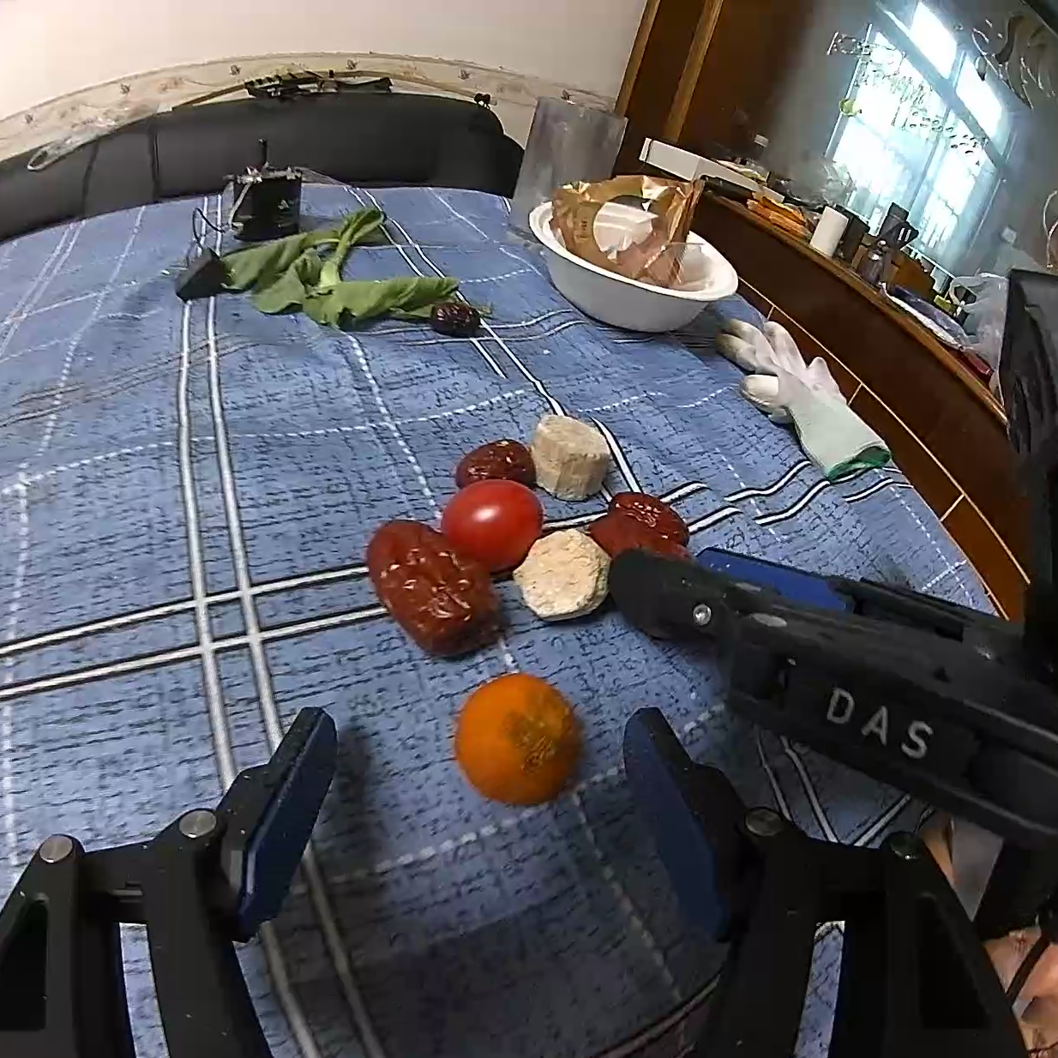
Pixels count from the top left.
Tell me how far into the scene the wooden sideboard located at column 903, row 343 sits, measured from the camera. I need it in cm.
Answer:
It's roughly 43.6 cm from the lens.
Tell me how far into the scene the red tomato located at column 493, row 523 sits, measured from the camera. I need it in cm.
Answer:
It's roughly 15.5 cm from the lens.
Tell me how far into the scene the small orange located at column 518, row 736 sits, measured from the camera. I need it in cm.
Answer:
It's roughly 11.3 cm from the lens.
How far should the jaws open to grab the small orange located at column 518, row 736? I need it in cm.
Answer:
Approximately 3.0 cm.
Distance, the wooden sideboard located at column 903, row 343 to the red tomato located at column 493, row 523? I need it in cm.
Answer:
Around 63.7 cm, point to point.
